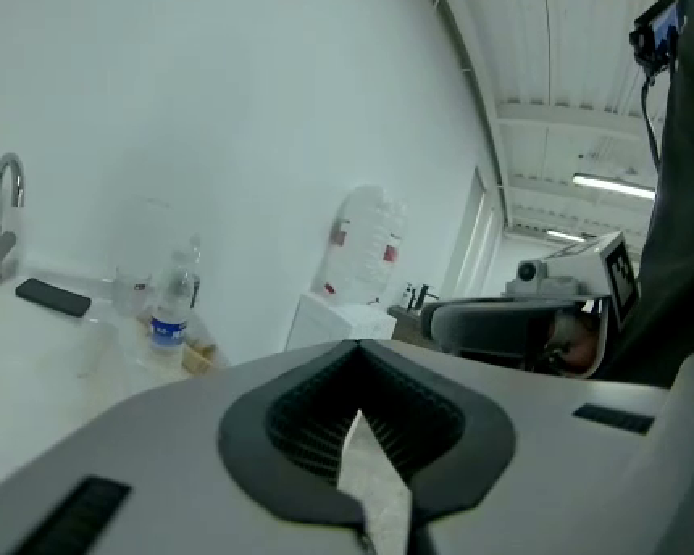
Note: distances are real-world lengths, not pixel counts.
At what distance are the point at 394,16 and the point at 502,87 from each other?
1.720m

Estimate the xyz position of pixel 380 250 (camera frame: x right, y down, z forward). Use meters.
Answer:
(0.122, -0.096, 0.888)

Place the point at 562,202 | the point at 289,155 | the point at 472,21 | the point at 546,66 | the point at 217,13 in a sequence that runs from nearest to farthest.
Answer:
the point at 217,13
the point at 289,155
the point at 472,21
the point at 546,66
the point at 562,202

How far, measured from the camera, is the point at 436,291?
2023mm

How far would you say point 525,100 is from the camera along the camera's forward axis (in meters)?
1.725

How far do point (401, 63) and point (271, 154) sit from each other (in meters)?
0.926

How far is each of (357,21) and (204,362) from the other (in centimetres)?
126.7

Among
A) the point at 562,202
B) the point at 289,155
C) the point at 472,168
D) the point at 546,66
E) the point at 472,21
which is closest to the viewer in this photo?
the point at 289,155

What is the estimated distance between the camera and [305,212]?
865mm

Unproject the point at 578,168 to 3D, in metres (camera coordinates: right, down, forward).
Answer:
(3.305, -1.362, 2.386)

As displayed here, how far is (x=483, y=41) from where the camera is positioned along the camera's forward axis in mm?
1232

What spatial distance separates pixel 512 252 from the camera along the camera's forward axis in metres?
4.397

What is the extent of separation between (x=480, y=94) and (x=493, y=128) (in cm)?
58.9

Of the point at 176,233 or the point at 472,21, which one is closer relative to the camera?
the point at 176,233

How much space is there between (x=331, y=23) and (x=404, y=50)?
21.81 inches

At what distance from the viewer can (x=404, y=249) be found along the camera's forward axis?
61.99 inches

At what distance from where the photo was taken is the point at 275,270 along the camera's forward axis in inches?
33.76

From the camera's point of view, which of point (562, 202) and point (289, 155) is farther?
point (562, 202)

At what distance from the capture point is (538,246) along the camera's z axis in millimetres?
4070

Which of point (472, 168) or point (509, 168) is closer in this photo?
point (472, 168)

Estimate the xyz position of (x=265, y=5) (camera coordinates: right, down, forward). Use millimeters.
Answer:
(-262, -788, 425)

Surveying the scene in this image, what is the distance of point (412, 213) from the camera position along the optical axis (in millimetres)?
1507

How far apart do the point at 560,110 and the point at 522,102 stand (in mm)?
421
